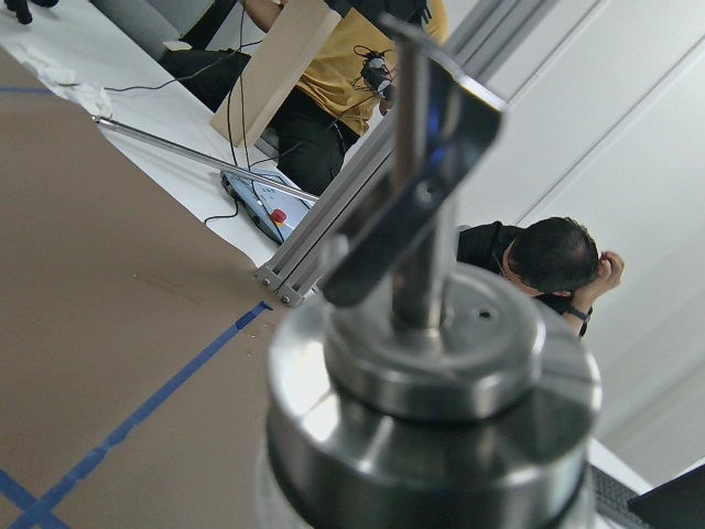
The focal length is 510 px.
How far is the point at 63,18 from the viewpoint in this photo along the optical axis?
3.762 feet

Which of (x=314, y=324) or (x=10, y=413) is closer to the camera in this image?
(x=314, y=324)

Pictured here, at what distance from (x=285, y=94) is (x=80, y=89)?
49.3 cm

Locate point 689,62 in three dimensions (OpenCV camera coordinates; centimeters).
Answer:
(139.4, -83.5, 210.8)

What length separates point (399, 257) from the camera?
131 millimetres

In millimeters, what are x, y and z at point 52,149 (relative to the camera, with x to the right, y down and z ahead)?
(-343, -129, 578)

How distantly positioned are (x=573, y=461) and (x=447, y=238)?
65mm

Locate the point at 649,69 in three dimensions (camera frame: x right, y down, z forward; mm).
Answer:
(1251, -817, 2150)

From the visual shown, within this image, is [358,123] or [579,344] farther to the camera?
[358,123]

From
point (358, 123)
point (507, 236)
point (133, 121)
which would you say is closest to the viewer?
point (133, 121)

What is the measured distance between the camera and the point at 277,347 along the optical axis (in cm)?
15.9

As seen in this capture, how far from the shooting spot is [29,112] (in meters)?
0.60

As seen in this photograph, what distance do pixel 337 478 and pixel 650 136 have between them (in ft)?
8.27

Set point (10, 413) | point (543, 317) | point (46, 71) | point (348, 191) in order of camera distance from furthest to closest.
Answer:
1. point (46, 71)
2. point (348, 191)
3. point (10, 413)
4. point (543, 317)

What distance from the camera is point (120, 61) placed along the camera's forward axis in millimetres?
1183

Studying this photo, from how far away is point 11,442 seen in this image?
1.040ft

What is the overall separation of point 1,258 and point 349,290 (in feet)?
1.34

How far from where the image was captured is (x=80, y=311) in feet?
1.41

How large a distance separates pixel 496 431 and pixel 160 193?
620mm

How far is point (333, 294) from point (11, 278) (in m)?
0.39

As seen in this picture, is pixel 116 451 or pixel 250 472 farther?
pixel 250 472

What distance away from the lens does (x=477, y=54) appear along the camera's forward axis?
1.695ft

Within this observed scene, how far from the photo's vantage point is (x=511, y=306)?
0.15 meters
